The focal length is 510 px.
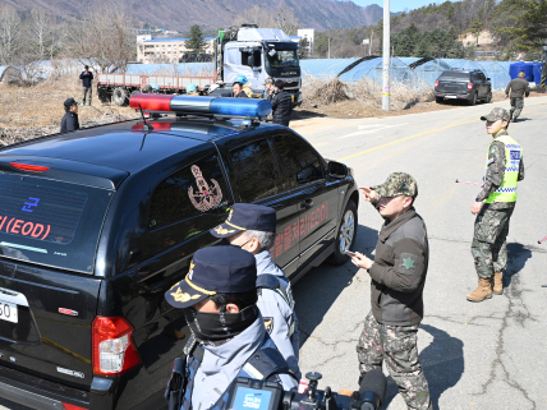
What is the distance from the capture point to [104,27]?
36.5m

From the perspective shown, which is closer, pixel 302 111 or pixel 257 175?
pixel 257 175

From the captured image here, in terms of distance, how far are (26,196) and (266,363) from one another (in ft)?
6.07

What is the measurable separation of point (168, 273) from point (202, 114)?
2.08 m

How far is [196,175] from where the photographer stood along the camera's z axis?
3.46 m

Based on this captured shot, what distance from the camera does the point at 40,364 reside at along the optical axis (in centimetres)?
264

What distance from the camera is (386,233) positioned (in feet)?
9.99

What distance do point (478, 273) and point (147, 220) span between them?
3853 millimetres

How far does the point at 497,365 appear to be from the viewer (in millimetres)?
4219

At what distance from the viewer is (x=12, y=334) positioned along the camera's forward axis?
2659 mm

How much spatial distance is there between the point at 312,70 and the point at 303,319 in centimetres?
3095

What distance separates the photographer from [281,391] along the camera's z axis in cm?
157

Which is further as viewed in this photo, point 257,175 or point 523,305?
point 523,305

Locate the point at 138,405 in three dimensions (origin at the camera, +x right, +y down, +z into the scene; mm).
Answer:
(-717, 1067, 2669)

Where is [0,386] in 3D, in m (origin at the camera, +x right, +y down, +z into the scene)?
(-1.48, 0.98, 2.67)

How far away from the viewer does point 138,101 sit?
4.87 m

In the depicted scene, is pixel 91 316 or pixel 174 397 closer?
pixel 174 397

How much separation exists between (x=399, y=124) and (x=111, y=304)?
19.0 metres

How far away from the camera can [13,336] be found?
2.66 m

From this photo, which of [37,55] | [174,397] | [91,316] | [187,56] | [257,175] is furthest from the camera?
[37,55]

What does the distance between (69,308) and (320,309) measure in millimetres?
2963

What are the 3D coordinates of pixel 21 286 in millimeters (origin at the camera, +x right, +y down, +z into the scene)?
(-1310, 425, 2564)

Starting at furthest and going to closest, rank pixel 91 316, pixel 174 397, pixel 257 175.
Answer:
1. pixel 257 175
2. pixel 91 316
3. pixel 174 397
